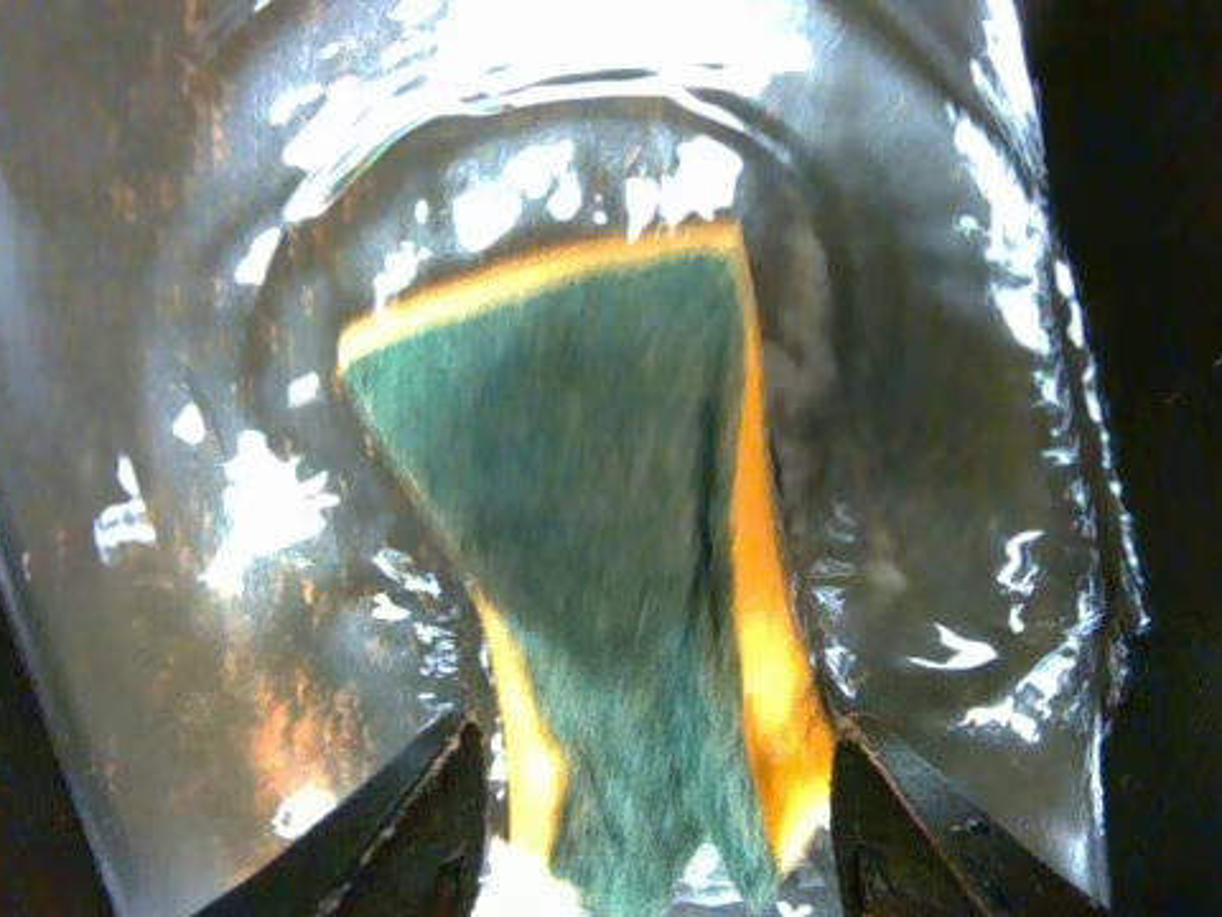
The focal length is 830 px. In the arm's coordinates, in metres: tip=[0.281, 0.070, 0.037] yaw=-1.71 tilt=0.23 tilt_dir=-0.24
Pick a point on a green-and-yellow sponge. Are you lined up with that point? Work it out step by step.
Green-and-yellow sponge: at (586, 485)
Where the gripper would land: (651, 695)
Offset right in the image: about -0.008 m
Offset up in the image: about 0.028 m
Image right, in the arm's axes = (cos(yaw), sin(yaw)) = (cos(-1.71), sin(-1.71)) = (-0.139, -0.990)
Image up, in the arm's axes = (-sin(yaw), cos(yaw)) = (0.990, -0.139)
Move = offset right * image right + offset up * image up = -0.008 * (-0.139, -0.990) + 0.028 * (0.990, -0.139) = (0.029, 0.004) m
Goal = tip + move = (0.281, 0.070) + (0.029, 0.004) = (0.310, 0.074) m
Distance to move = sqrt(0.029^2 + 0.004^2) = 0.029 m
Lined up (within 0.02 m)? 0.029 >= 0.02, so no
